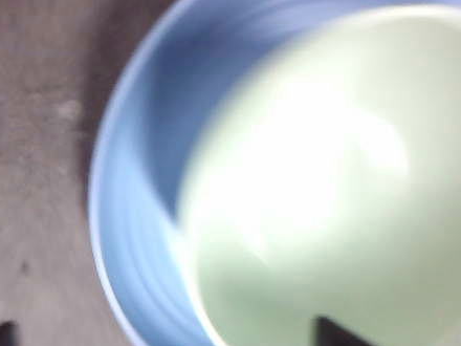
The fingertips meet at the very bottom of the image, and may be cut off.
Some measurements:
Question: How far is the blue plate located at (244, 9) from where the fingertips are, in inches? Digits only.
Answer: 5.2

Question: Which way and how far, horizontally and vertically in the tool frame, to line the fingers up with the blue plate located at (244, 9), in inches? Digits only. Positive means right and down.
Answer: [1.2, -3.2]

